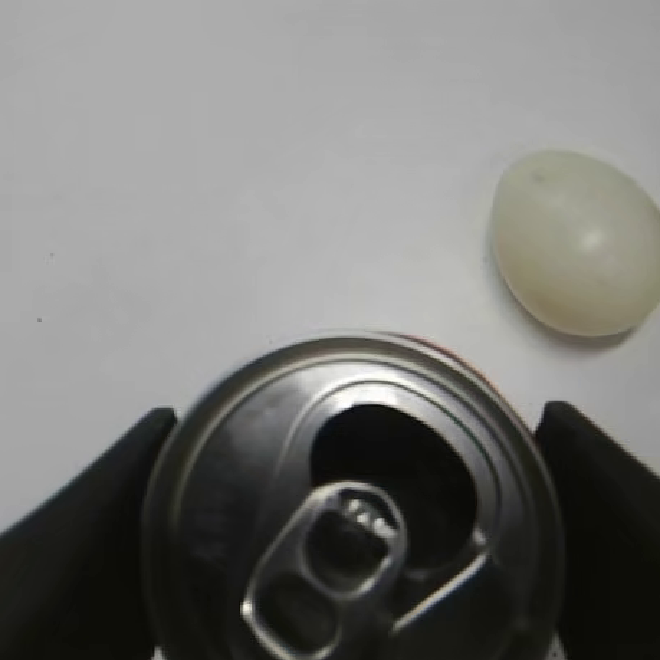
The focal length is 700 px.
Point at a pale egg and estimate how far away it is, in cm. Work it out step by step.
Pixel: (580, 242)
Edge pixels: (570, 335), (592, 157)
Apparent span = √((592 − 570)² + (335 − 157)²) = 179 px
Physical span ≈ 4.6 cm
Distance = focal length × physical span / apparent span = 700 × 4.6 / 179 = 18.0 cm
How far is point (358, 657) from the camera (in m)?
0.081
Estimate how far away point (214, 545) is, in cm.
8.7
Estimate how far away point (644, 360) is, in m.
0.212
